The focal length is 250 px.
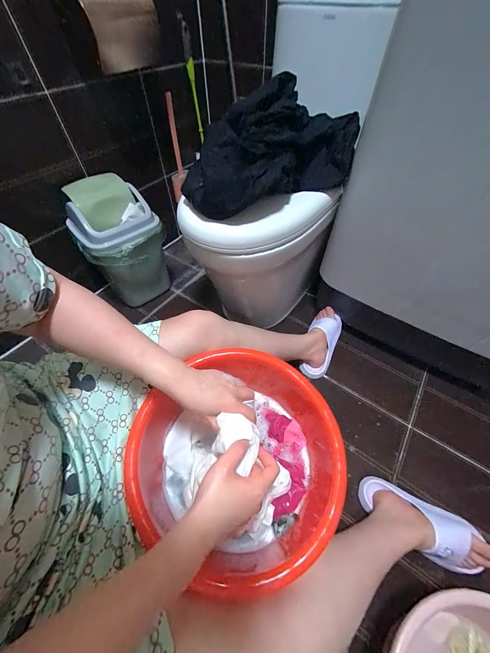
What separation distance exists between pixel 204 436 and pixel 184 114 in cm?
114.6

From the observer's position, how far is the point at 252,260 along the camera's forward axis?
0.56 m

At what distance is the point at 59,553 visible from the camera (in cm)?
32.0

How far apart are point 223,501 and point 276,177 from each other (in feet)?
1.76

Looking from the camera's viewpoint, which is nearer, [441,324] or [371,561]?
[371,561]

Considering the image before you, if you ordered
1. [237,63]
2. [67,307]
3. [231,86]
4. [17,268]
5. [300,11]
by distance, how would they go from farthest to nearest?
[231,86], [237,63], [300,11], [67,307], [17,268]

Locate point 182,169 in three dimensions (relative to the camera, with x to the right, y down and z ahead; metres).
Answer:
(-0.274, -0.687, 1.087)

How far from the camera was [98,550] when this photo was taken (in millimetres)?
340

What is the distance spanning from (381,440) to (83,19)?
4.271 ft

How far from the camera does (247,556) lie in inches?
16.67

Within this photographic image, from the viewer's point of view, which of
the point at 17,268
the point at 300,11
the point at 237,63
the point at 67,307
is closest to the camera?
the point at 17,268

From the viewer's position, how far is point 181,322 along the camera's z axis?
506 mm

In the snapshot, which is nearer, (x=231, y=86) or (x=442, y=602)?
(x=442, y=602)

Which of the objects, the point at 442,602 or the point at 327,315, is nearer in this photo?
the point at 442,602

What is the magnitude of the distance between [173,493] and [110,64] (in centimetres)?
106.4

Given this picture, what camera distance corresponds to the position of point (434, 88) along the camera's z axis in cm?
45.4

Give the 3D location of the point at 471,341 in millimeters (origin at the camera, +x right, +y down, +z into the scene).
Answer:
(569, 39, 625)

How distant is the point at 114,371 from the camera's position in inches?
17.58

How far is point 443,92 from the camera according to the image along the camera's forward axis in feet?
1.48

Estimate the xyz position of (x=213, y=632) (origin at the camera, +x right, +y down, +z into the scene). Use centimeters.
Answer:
(-3.5, 34.4, 27.9)

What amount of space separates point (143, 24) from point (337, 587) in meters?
1.30

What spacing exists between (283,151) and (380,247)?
366mm

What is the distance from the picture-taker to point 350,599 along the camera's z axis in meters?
0.38
